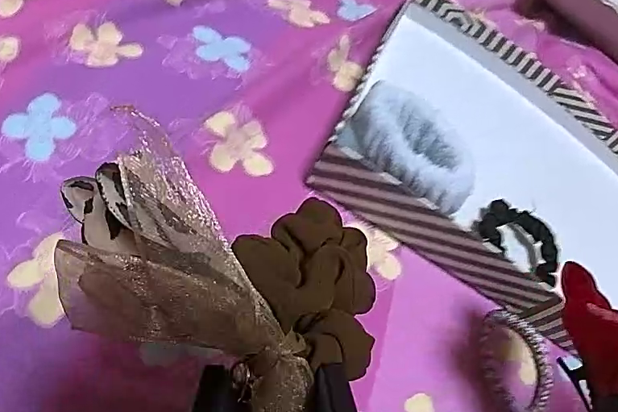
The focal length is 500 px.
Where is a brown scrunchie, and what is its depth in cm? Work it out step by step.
Pixel: (309, 268)
Endpoints: (281, 218), (370, 353)
Size in the image = √((370 - 281)² + (353 - 218)²) = 162 px
Actual size ≈ 5.3 cm
Depth = focal length × actual size / size in the image = 500 × 5.3 / 162 = 16.4 cm
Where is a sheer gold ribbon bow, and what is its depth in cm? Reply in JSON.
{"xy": [180, 287], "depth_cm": 10.6}
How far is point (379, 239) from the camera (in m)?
0.264
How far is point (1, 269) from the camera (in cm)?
19.1
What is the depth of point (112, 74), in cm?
25.7
